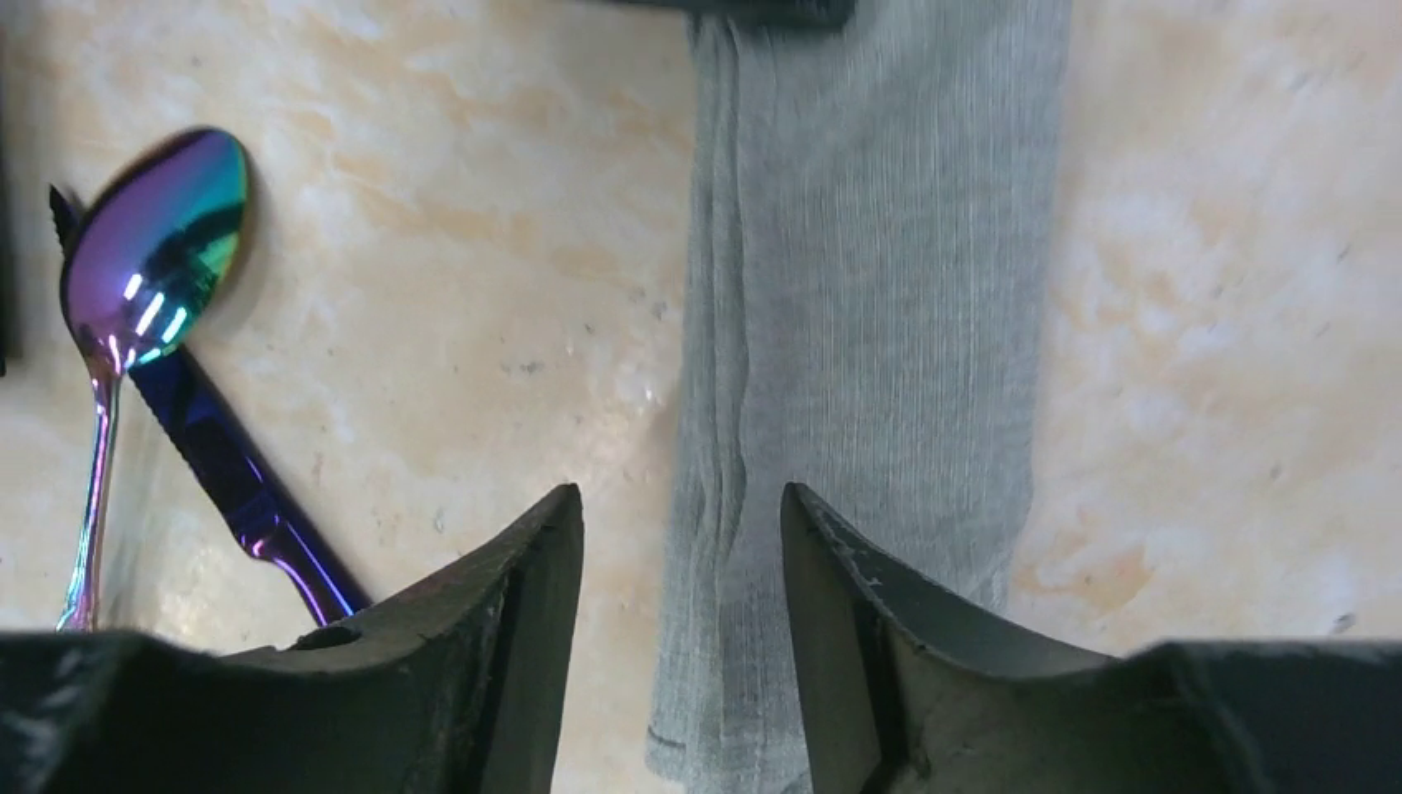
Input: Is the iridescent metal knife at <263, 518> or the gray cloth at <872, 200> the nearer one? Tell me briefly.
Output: It looks like the gray cloth is nearer.
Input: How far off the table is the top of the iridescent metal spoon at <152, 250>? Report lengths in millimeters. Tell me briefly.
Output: It reaches 22mm.
